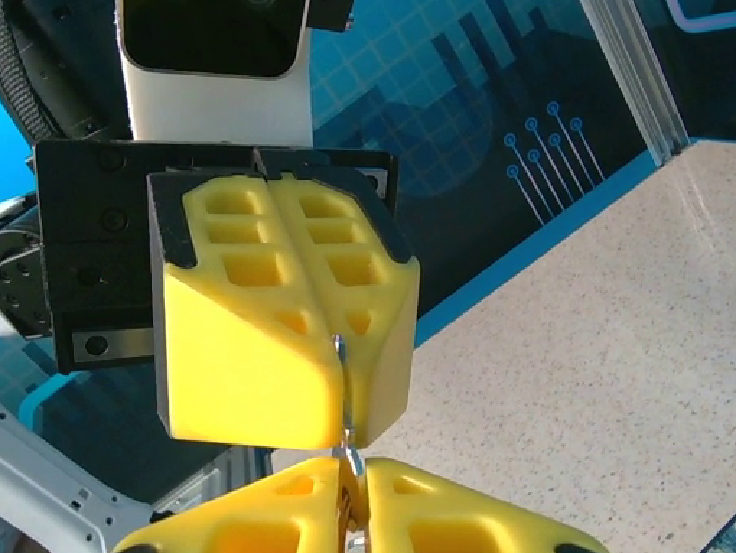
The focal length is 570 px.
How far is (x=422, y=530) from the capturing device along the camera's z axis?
0.071 meters

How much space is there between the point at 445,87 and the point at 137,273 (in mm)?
663

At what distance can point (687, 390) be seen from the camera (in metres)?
0.465

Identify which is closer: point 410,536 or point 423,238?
point 410,536

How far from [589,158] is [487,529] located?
32.71 inches

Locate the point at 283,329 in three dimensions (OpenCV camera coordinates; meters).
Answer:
(-0.014, 0.009, 0.092)

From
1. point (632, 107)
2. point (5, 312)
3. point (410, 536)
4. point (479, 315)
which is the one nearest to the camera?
point (410, 536)

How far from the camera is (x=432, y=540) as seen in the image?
0.073 metres

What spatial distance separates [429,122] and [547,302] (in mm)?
281

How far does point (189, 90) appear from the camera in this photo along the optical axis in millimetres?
144

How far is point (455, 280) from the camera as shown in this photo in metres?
0.827

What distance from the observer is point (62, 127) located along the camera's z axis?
206mm

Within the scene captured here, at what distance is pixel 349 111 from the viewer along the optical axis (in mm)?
725

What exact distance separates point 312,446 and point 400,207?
697 mm

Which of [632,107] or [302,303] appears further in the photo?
[632,107]

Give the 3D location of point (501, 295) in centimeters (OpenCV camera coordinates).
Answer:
(17.1, 2.4, 73.4)

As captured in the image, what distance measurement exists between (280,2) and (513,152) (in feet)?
2.296

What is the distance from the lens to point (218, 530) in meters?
0.070

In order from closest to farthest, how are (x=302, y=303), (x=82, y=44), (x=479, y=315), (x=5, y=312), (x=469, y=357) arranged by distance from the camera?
(x=302, y=303)
(x=82, y=44)
(x=5, y=312)
(x=469, y=357)
(x=479, y=315)

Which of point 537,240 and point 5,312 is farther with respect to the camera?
point 537,240

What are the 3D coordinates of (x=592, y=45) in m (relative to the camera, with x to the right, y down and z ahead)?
(0.302, -0.312, 0.770)

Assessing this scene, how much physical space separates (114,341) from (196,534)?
0.107 m

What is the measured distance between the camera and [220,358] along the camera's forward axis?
9.6cm
